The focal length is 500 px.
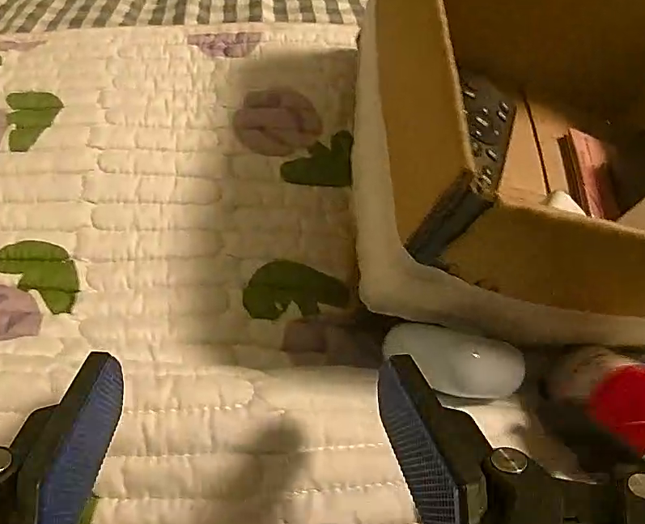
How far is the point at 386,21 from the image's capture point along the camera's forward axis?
0.181 m

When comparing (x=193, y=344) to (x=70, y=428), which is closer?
(x=70, y=428)

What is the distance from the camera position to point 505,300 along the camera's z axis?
0.149 meters

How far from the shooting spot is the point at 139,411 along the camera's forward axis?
138mm

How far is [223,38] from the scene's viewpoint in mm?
271

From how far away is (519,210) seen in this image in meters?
0.110

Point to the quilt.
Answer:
[146,184]

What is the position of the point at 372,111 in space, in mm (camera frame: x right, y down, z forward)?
(21, -58, 188)

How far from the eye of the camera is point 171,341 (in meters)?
0.174

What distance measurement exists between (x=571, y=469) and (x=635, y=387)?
37mm

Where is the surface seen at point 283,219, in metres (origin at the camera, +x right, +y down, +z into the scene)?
(-0.017, -0.018, 0.217)

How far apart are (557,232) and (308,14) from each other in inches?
9.89

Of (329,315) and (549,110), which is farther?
(549,110)

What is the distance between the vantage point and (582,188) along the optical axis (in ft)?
0.858

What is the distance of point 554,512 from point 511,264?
76 millimetres

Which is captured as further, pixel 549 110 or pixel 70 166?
pixel 549 110

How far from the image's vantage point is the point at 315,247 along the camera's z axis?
0.700ft

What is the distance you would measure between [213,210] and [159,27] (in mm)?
143
